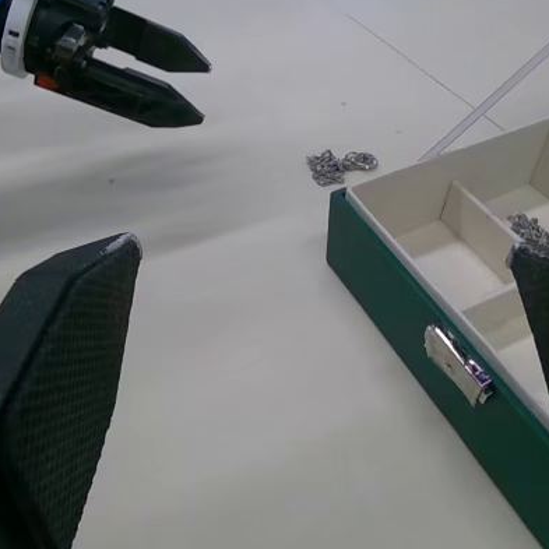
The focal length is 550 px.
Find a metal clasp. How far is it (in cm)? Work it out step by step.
Pixel: (460, 365)
Opposite edges: (426, 329), (487, 398)
Span in the image = √((487 − 426)² + (398 − 329)²) = 92 px
Actual span ≈ 3.7 cm
Distance from the camera = focal length × actual span / span in the image = 550 × 3.7 / 92 = 22.1 cm
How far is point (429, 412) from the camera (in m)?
0.263
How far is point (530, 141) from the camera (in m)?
0.343
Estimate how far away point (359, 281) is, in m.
0.300
